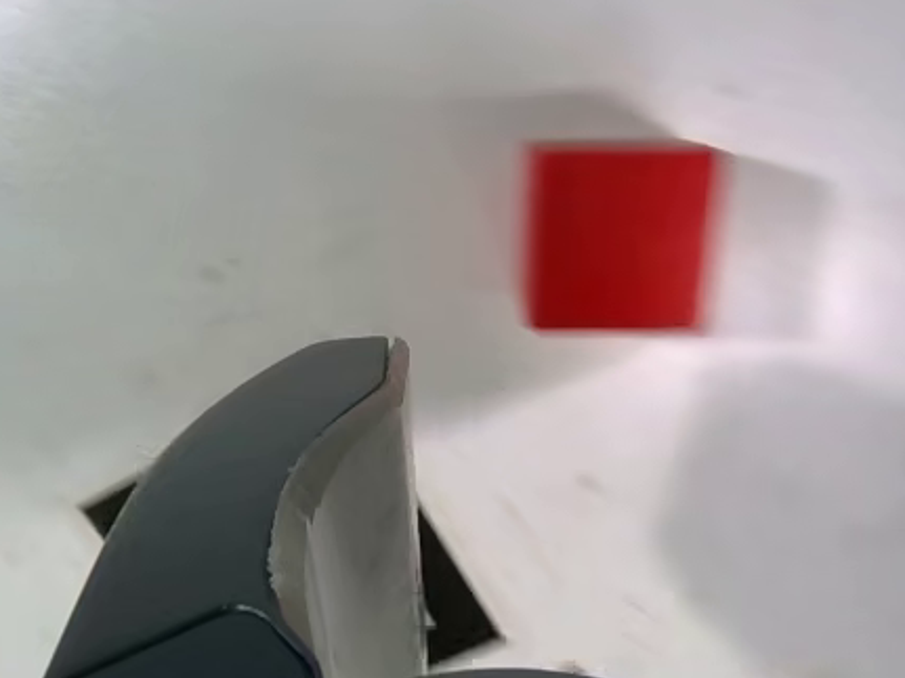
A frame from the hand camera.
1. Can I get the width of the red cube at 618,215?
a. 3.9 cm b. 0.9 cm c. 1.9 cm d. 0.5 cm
a
